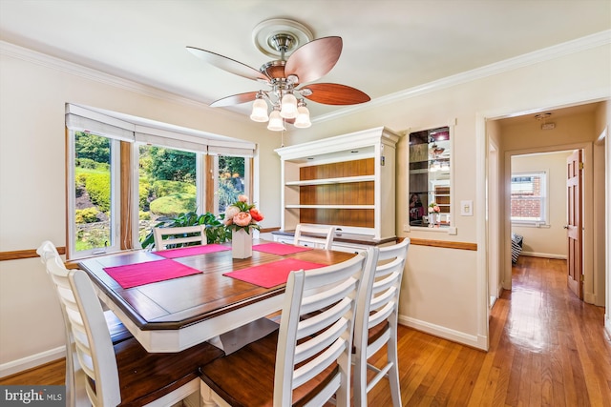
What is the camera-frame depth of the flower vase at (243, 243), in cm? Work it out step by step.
Opposite edges: (242, 228), (242, 259)
Real size across the view: about 21.2 cm
Apparent size = 259 - 228 = 31 px
Focal length: about 260 px
Distance = focal length * real size / apparent size = 260 * 21.2 / 31 = 177.8 cm
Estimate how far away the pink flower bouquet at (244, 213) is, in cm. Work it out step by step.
Opposite edges: (223, 218), (264, 218)
Real size across the view: about 27.3 cm
Apparent size = 264 - 223 = 41 px
Distance = focal length * real size / apparent size = 260 * 27.3 / 41 = 173.1 cm
